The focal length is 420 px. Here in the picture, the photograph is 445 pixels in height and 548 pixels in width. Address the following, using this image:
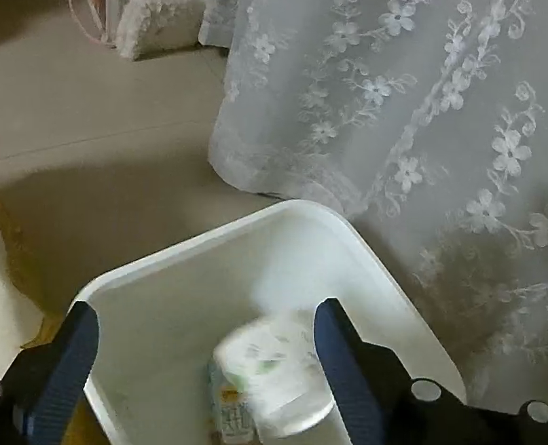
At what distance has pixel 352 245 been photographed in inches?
12.73

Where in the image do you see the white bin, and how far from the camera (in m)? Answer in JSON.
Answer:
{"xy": [348, 268], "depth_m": 0.332}

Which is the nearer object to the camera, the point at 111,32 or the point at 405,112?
the point at 405,112

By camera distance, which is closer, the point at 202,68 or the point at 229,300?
the point at 229,300

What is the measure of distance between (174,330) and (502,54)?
370mm

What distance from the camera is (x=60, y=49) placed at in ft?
2.424

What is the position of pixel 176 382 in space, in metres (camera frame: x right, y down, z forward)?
(-0.105, 0.182, 0.440)

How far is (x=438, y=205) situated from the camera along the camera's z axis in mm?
360

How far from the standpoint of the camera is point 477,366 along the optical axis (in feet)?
1.517

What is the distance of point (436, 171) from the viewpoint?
35.6cm

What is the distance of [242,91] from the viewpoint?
0.507 metres

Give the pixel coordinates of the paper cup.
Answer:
(274,384)

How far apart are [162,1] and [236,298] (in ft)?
1.907

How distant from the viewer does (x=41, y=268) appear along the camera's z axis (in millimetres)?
492

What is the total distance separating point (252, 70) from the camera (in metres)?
0.473

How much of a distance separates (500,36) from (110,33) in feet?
2.485

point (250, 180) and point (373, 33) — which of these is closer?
point (373, 33)

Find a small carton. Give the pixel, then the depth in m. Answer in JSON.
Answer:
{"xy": [233, 425], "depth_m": 0.419}

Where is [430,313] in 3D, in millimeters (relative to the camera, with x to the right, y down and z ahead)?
(164, 93, 406)

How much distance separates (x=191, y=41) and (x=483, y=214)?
2.319 feet
